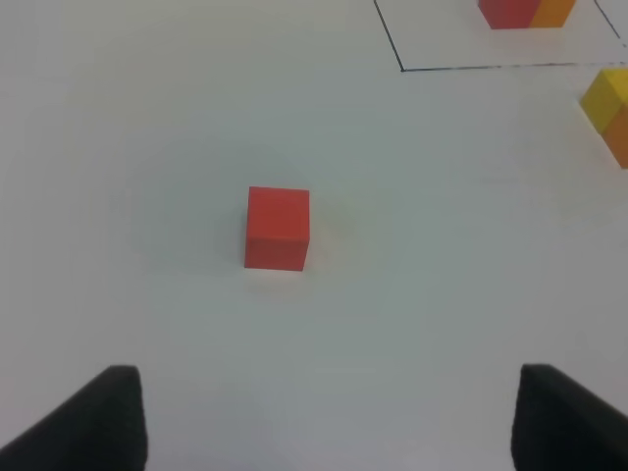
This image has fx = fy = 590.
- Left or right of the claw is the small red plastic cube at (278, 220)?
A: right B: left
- B
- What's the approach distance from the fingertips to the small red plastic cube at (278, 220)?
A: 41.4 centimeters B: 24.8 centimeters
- B
